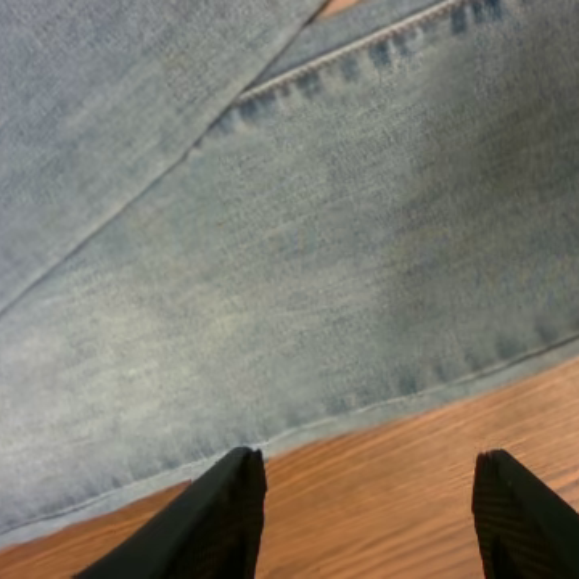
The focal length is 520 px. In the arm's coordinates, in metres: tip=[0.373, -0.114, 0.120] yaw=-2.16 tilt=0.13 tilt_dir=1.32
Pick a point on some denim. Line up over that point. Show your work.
Denim: pixel (497, 176)
Going straight down, the gripper lands at: (408, 231)
Gap right in the image: about 0.031 m
Gap up in the image: about 0.023 m
Image right, in the arm's axes = (cos(yaw), sin(yaw)) = (cos(-2.16), sin(-2.16)) = (-0.556, -0.831)
Image up, in the arm's axes = (-sin(yaw), cos(yaw)) = (0.831, -0.556)
Move = gap right * image right + gap up * image up = 0.031 * (-0.556, -0.831) + 0.023 * (0.831, -0.556) = (0.002, -0.039) m
New position = tip + move = (0.373, -0.114) + (0.002, -0.039) = (0.375, -0.153) m
Length of the move = sqrt(0.002^2 + (-0.039)^2) = 0.039 m
Lined up to begin with (within 0.02 m)? 0.039 >= 0.02, so no
